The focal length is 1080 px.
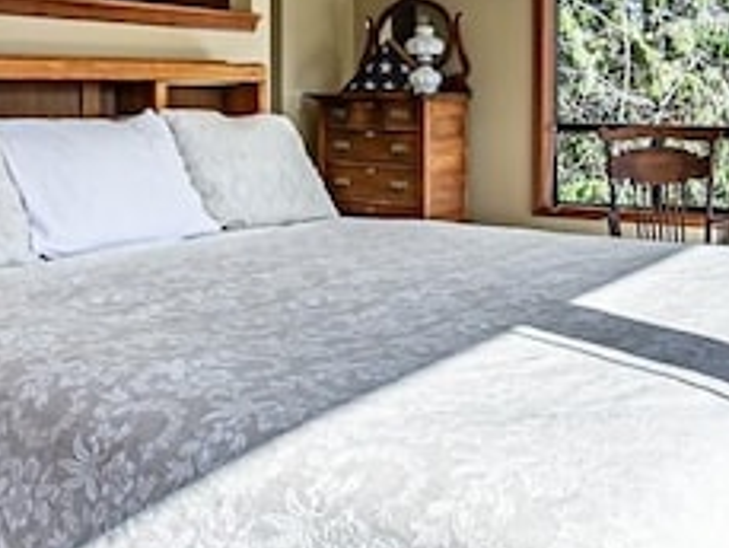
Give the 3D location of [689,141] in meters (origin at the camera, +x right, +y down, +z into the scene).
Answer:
(1.63, -0.67, 5.33)

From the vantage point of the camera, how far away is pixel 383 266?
104 inches

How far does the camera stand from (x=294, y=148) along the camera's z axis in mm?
3687

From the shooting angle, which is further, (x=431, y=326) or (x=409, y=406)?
(x=431, y=326)

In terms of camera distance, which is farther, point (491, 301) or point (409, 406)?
point (491, 301)

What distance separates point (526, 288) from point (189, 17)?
6.78 ft

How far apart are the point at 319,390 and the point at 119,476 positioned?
30 centimetres

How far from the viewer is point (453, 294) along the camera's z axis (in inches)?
89.8

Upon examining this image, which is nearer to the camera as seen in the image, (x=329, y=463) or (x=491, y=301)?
(x=329, y=463)

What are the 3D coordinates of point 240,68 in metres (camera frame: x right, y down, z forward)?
(-0.46, -0.77, 3.99)

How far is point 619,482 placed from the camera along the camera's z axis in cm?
126

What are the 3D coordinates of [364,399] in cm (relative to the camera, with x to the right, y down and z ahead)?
(0, 17, 156)

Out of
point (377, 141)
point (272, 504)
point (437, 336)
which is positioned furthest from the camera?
point (377, 141)

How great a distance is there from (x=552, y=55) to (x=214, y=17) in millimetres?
2457

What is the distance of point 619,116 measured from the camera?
18.5 feet

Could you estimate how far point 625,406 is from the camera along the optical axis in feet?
4.94

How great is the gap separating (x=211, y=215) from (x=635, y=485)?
224 centimetres

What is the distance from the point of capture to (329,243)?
3.02m

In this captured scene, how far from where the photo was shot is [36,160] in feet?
9.46

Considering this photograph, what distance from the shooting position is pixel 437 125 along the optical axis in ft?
19.0

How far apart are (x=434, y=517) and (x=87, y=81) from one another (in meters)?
2.69

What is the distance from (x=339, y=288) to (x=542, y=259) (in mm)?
613

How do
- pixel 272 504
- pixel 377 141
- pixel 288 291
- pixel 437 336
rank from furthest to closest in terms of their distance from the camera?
pixel 377 141, pixel 288 291, pixel 437 336, pixel 272 504
